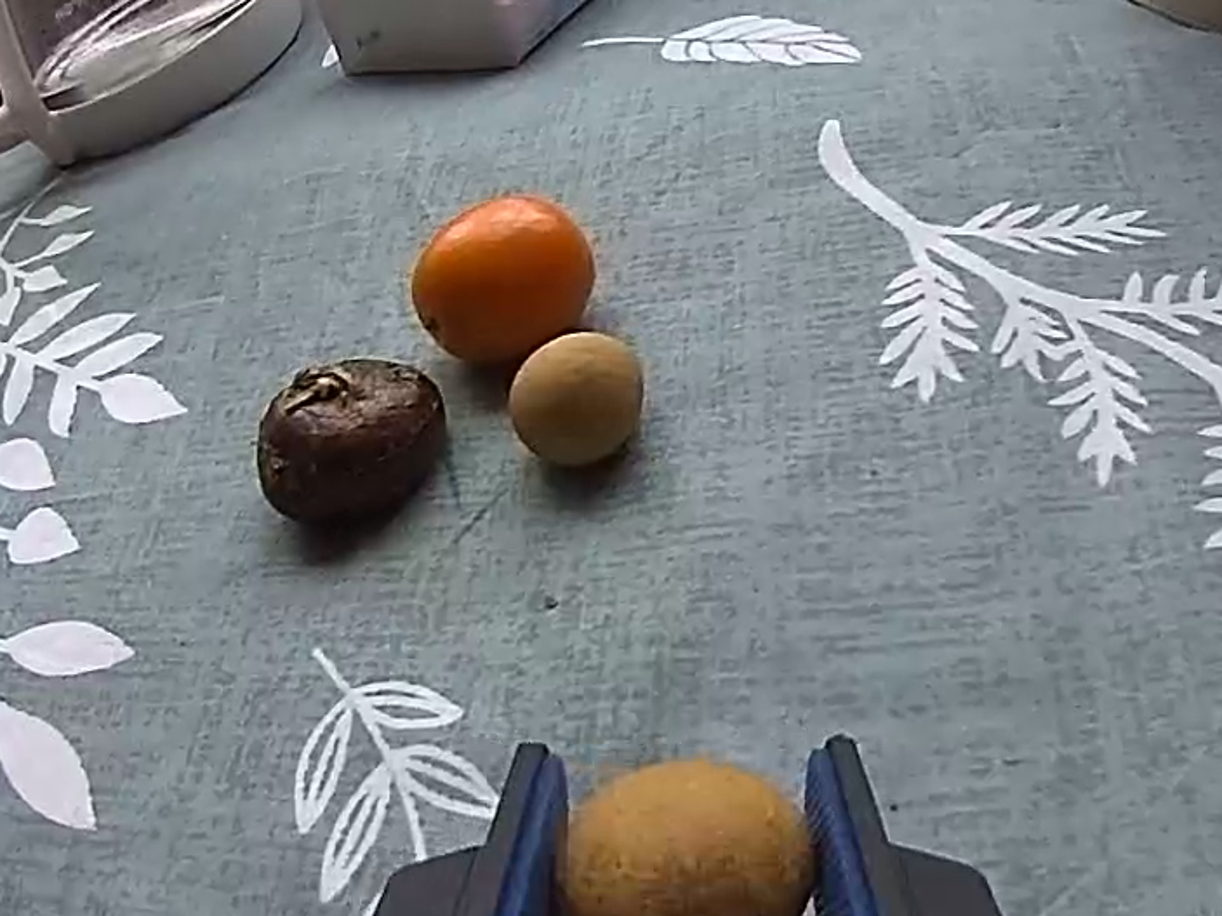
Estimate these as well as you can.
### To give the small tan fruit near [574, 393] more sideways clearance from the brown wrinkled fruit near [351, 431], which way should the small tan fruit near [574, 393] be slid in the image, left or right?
Right.

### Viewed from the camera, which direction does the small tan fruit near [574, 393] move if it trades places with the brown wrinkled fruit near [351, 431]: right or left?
Left.

